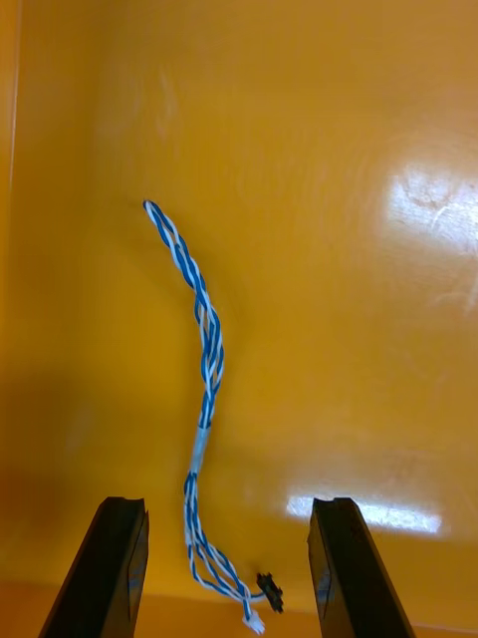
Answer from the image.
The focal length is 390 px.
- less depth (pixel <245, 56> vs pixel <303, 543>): pixel <245, 56>
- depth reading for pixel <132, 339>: 13.4 cm
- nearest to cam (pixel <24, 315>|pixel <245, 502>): pixel <24, 315>
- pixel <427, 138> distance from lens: 12.0 cm
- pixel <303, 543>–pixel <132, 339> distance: 10.9 cm
